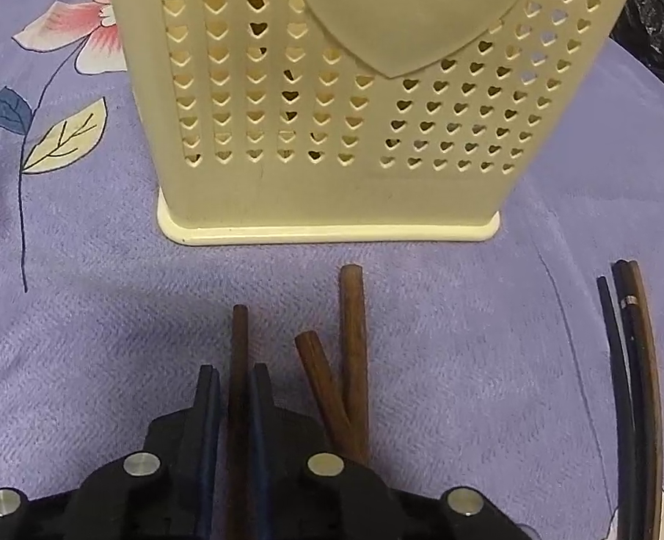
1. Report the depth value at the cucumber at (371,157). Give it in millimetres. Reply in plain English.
I can't answer that: there isn't a cucumber in the photo.
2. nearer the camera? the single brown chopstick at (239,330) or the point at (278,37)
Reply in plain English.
Between the single brown chopstick at (239,330) and the point at (278,37), the lens is nearest to the point at (278,37).
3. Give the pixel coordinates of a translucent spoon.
I don't see the translucent spoon anywhere in the frame.
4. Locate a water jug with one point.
I don't see the water jug anywhere in the frame.
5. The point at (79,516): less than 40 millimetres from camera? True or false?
False.
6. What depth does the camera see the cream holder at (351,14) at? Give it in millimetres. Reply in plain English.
The cream holder at (351,14) appears at a camera distance of 86 millimetres.
